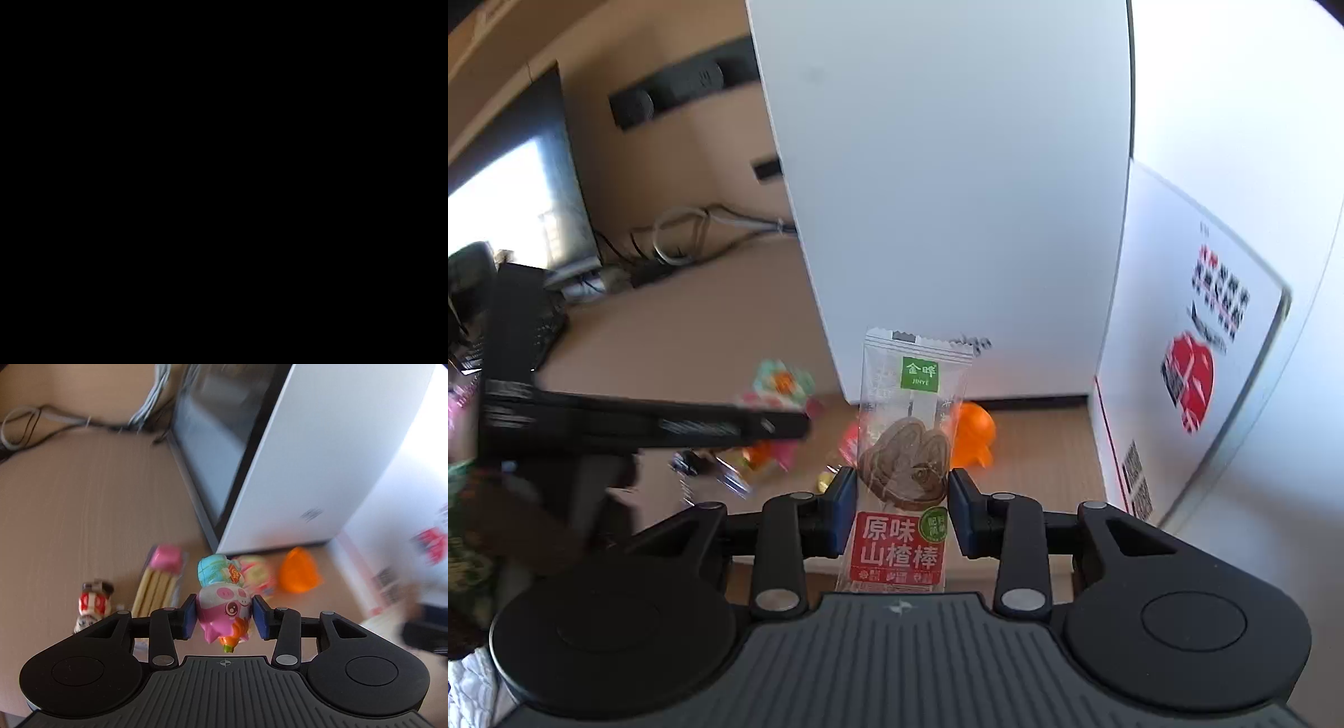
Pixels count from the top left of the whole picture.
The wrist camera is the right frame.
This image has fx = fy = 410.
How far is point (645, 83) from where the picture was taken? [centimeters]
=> I'd say 41.9 cm.
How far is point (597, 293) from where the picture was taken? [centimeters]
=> I'd say 58.6 cm.
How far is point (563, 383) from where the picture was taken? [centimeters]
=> I'd say 42.4 cm.
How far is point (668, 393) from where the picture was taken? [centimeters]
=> I'd say 41.9 cm.
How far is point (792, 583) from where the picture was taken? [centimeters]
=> I'd say 6.1 cm.
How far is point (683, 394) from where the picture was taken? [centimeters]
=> I'd say 41.7 cm.
